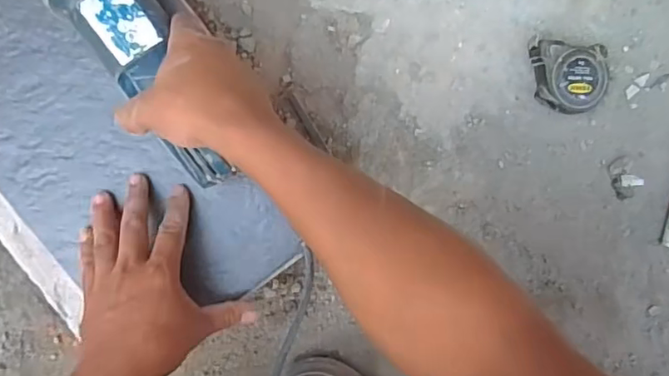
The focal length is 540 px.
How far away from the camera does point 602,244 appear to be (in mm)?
576

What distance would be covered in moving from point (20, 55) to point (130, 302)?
0.241 metres

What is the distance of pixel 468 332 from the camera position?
283mm

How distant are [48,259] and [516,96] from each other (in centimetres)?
46.8

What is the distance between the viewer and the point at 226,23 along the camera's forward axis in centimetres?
56.2

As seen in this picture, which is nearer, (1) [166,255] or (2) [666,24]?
(1) [166,255]

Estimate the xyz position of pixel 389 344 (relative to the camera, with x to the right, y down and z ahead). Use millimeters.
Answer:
(33, 91, 316)

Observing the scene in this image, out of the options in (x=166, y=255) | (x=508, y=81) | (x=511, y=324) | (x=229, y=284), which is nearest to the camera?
(x=511, y=324)

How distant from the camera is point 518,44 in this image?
54.4 centimetres

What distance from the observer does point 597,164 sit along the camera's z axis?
1.857 feet

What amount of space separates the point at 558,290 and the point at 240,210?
0.356 metres

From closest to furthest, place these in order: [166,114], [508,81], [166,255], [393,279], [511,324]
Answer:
1. [511,324]
2. [393,279]
3. [166,114]
4. [166,255]
5. [508,81]

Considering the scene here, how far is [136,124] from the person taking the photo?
0.407 meters

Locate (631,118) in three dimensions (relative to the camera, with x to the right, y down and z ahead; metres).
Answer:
(0.331, -0.077, 0.561)

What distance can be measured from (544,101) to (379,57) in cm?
17.7

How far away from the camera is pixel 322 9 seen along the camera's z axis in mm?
552

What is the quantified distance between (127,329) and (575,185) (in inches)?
17.92

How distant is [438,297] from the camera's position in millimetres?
293

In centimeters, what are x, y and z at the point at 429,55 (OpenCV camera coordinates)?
(10.0, -13.8, 54.6)

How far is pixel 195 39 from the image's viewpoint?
1.330 ft

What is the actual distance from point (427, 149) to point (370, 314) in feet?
0.938

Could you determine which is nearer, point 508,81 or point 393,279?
point 393,279

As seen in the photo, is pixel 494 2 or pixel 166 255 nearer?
pixel 166 255
